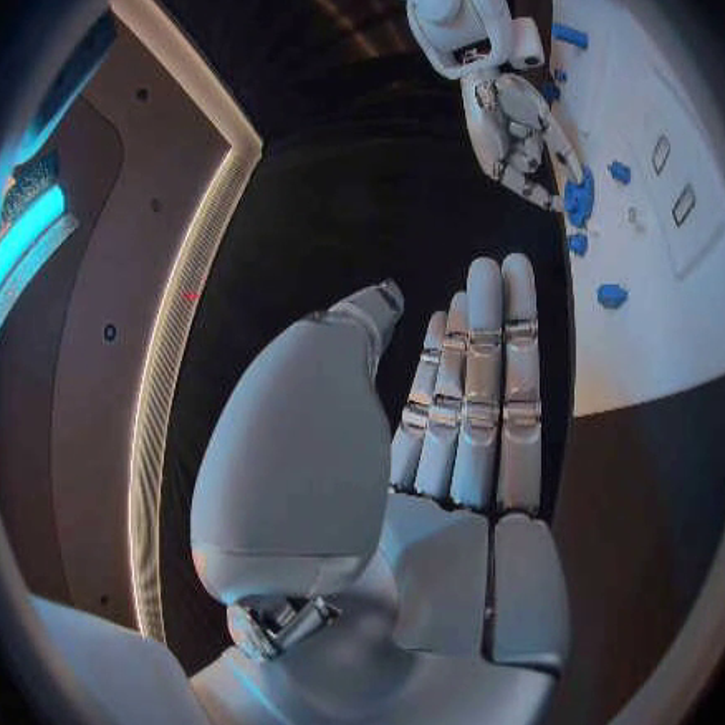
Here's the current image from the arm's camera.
Is it the case that pixel column 464, row 207 lies farther from the camera than pixel column 363, row 161? (Y/N)

N

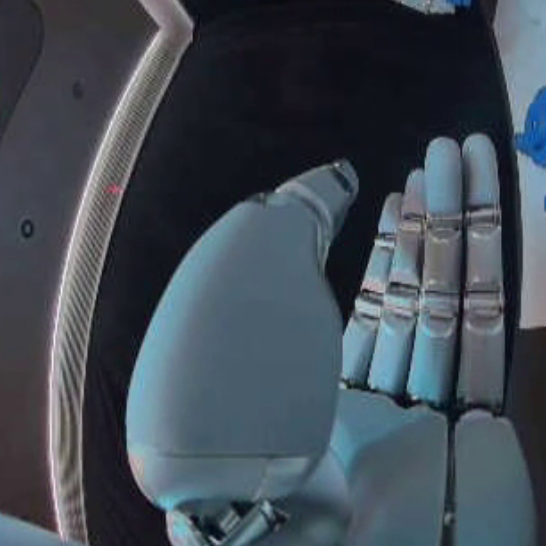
Is it the case that pixel column 323, row 125 lies farther from the camera than pixel column 127, row 225? (Y/N)

N

